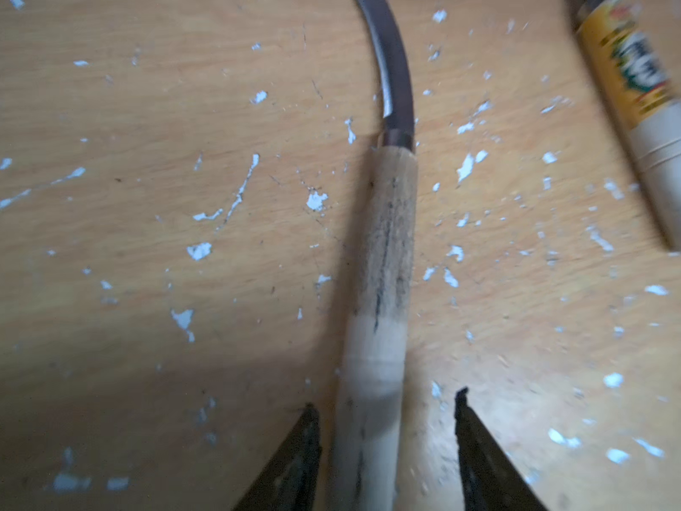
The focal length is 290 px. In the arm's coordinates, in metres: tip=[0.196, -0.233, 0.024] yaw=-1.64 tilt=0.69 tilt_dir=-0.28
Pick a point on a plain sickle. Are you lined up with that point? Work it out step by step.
Plain sickle: pixel (384, 248)
Where the gripper would land if lowered vertically: (383, 421)
Offset right in the picture ≈ 0.001 m
Offset up in the picture ≈ 0.055 m
Picture right, in the arm's axes = (cos(yaw), sin(yaw)) = (cos(-1.64), sin(-1.64)) = (-0.069, -0.998)
Picture up, in the arm's axes = (-sin(yaw), cos(yaw)) = (0.998, -0.069)
Move = offset right · picture right + offset up · picture up = 0.001 · (-0.069, -0.998) + 0.055 · (0.998, -0.069) = (0.055, -0.005) m
Target = tip + move = (0.196, -0.233) + (0.055, -0.005) = (0.251, -0.238) m
Distance to move = √(0.055² + (-0.005)²) = 0.055 m
Lined up (within 0.02 m)? 0.055 ≥ 0.02, so no
